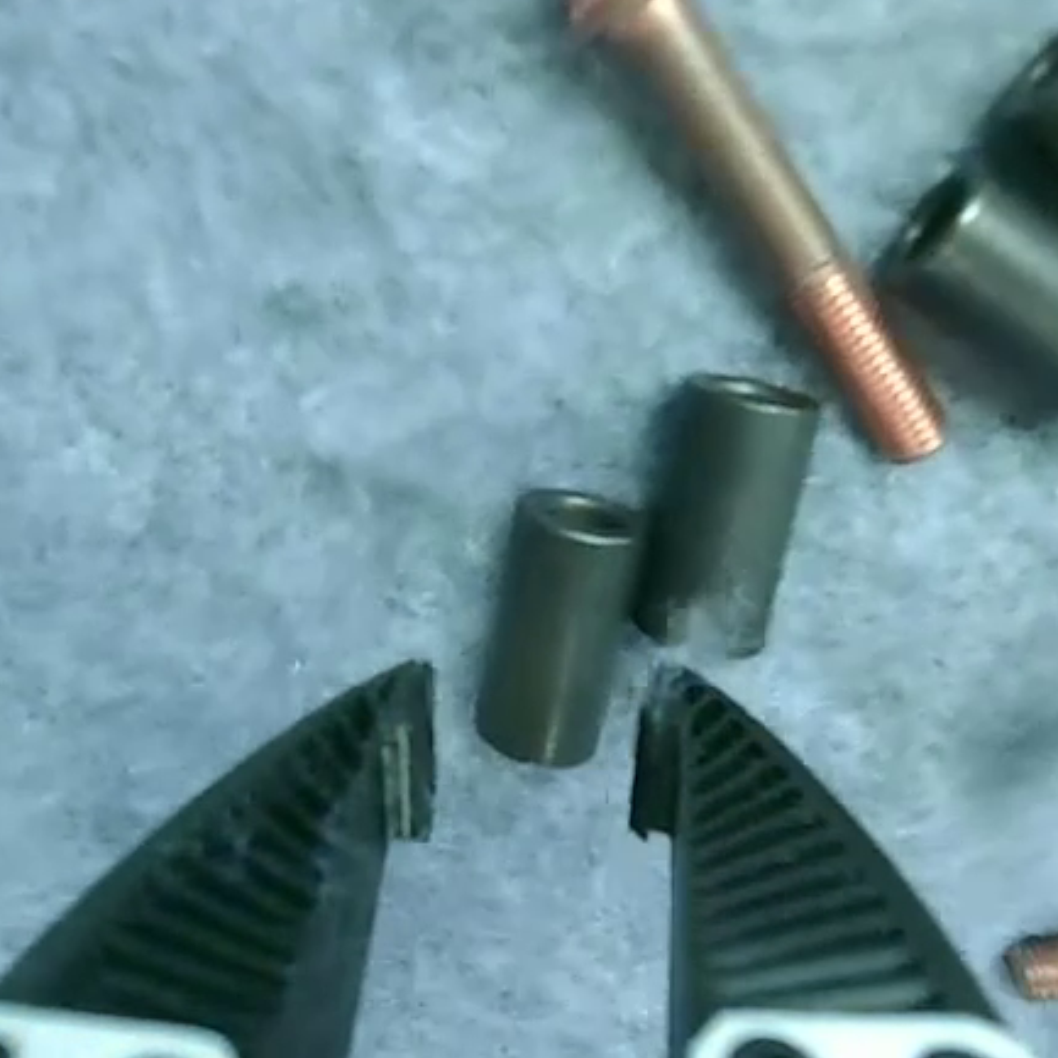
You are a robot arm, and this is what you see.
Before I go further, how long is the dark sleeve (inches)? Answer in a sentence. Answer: At full length, the dark sleeve measures close to 1.4 inches.
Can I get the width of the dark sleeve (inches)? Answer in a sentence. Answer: The span of the dark sleeve from edge to edge is 0.7 inches.
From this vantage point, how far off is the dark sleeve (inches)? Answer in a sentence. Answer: The camera is separated from the dark sleeve by 5.6 inches.
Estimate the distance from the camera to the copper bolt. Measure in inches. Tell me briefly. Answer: The depth at the copper bolt is 5.2 inches.
